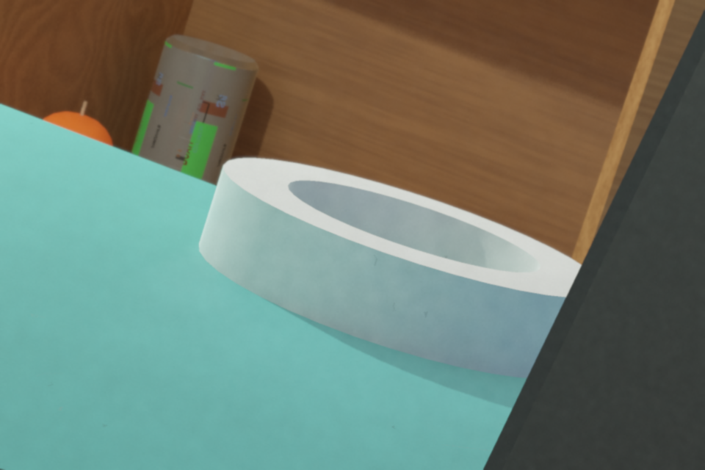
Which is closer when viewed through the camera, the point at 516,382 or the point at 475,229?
the point at 516,382

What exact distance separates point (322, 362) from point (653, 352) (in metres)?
0.23

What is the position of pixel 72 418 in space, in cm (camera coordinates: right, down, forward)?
(-5.7, 3.7, 49.0)

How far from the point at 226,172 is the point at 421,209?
7.7 cm

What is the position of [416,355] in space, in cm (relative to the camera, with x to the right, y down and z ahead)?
(1.7, 3.2, 64.4)

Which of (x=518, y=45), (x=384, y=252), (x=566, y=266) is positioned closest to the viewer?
(x=384, y=252)

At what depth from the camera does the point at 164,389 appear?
53.3 centimetres

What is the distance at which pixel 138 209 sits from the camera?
71.7 centimetres

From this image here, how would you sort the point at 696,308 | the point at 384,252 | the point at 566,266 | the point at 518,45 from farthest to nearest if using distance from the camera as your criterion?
the point at 518,45
the point at 566,266
the point at 384,252
the point at 696,308

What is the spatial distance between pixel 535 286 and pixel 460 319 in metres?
0.03

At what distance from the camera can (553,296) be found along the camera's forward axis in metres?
0.66

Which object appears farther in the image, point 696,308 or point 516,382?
point 516,382

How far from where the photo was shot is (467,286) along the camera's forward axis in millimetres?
642

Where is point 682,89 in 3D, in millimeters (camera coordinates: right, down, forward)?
(56, -25, 411)

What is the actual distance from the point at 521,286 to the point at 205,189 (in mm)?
163

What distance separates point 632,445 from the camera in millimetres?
376

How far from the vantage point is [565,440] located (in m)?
0.40

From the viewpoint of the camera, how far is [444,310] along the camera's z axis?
64.2 centimetres

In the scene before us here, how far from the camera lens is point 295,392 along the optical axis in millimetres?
567

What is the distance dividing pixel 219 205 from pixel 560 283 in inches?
3.84

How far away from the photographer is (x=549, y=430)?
1.334 feet

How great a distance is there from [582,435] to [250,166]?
322 mm
